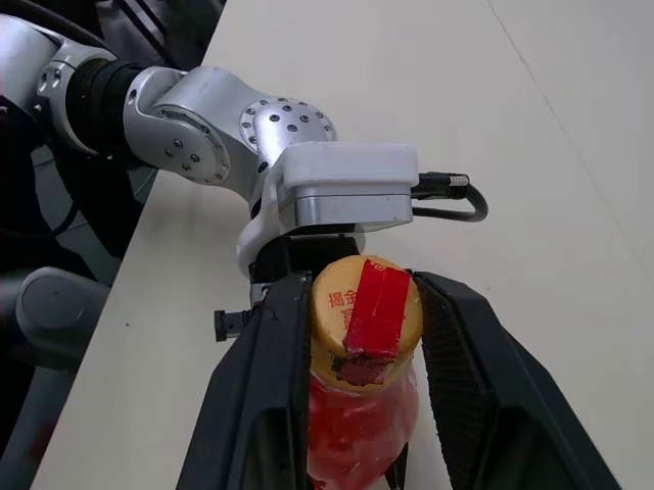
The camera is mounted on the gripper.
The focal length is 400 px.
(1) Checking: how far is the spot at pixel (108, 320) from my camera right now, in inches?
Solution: 11.3 in
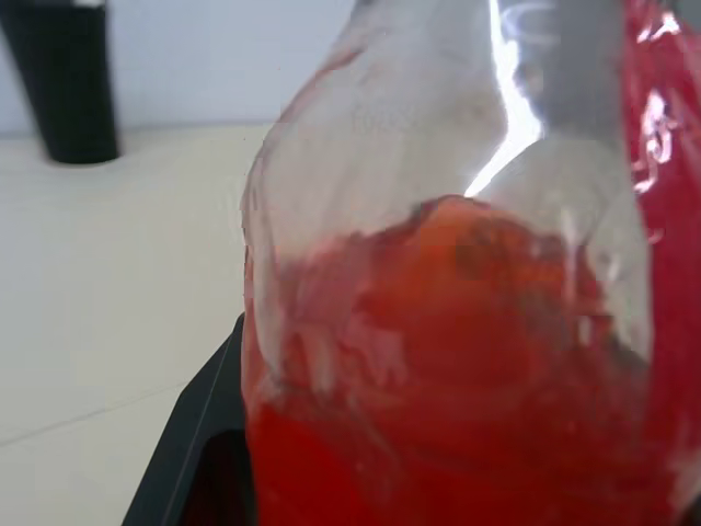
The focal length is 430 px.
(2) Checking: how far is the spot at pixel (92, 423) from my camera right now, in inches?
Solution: 6.3 in
